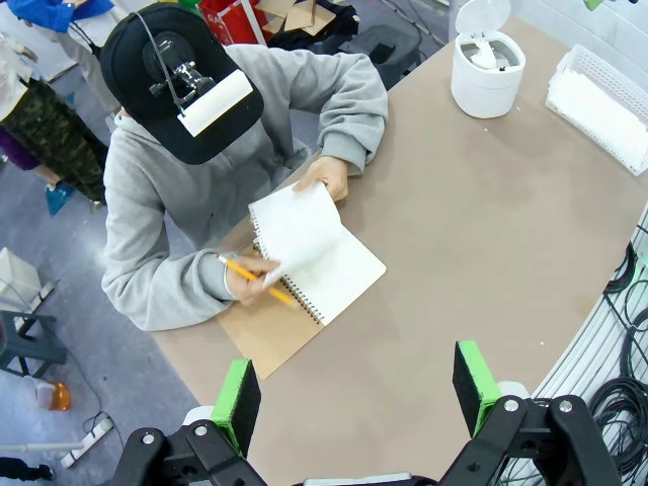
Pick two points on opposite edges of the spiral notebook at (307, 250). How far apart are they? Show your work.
Real size ≈ 23.4 cm
Edge pixels: (266, 196), (348, 305)
Apparent size = √((348 − 266)² + (305 − 196)²) = 136 px
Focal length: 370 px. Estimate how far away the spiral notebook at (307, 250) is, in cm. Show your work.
Distance = focal length × real size / apparent size = 370 × 23.4 / 136 = 63.7 cm
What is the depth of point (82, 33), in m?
1.152
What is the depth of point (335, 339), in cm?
58.9
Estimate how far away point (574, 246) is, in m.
0.561
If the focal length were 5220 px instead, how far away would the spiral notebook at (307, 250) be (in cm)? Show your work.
Distance = focal length × real size / apparent size = 5220 × 23.4 / 136 = 898.1 cm
